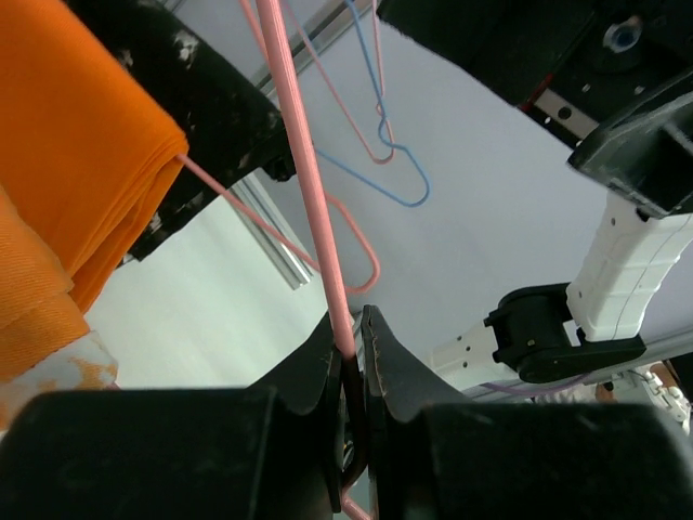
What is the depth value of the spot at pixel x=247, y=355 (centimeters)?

About 63.4 cm.

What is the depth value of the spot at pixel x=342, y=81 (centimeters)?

About 75.8 cm.

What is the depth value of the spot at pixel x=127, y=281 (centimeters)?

About 53.3 cm.

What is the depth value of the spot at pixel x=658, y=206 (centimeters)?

About 16.0 cm.

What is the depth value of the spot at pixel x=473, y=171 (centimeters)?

About 75.0 cm.

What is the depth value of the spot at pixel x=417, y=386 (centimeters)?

About 8.0 cm.

